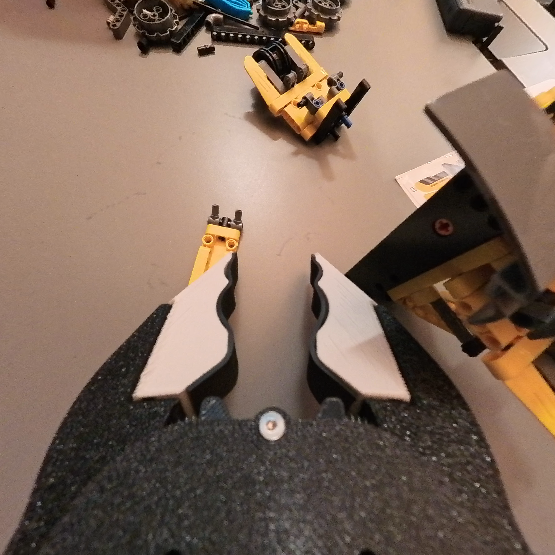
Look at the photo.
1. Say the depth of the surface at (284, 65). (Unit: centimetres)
19.9 cm.
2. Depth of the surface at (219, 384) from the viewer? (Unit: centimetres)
6.9 cm.
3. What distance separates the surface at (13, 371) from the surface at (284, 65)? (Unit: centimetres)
28.7 cm.
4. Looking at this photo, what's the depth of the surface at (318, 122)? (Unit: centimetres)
19.8 cm.
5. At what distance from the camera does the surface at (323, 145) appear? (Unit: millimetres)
207 mm.
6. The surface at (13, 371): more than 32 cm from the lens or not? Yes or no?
No.
